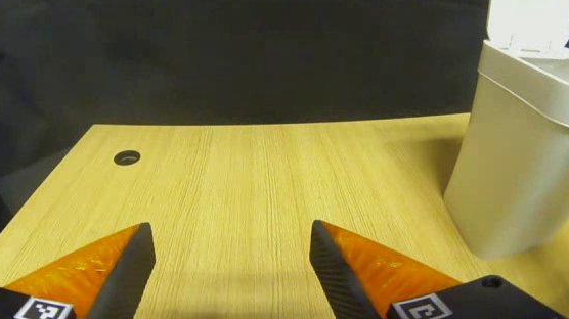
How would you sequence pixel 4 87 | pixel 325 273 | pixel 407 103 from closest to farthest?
pixel 325 273 → pixel 4 87 → pixel 407 103

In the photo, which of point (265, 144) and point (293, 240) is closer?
point (293, 240)

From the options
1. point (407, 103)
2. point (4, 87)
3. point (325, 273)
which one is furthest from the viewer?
point (407, 103)

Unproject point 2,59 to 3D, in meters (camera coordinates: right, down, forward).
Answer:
(-0.505, -0.173, 0.401)

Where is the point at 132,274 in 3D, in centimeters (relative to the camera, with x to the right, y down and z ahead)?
(-5.8, 5.7, 11.7)

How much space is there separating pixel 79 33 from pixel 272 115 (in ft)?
1.347

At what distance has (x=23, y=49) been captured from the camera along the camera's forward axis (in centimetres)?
41.9

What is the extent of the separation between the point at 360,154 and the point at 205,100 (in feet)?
1.044

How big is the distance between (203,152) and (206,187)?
103 millimetres

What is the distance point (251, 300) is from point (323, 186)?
247 mm

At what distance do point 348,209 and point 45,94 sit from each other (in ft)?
1.948

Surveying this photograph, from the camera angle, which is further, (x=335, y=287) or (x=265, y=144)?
(x=265, y=144)

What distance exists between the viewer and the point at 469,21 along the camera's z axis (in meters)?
0.554

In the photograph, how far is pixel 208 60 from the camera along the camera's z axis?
0.537m

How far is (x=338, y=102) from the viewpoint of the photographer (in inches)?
25.59

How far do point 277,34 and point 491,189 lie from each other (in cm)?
43.4

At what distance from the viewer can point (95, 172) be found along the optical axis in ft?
1.703

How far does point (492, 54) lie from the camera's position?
0.322m

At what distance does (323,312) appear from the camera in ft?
1.106

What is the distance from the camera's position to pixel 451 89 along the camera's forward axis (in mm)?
676

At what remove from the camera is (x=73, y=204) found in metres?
0.447

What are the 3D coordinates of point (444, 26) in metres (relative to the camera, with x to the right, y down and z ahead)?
(0.336, -0.277, 0.553)

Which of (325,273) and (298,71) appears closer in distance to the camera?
(325,273)
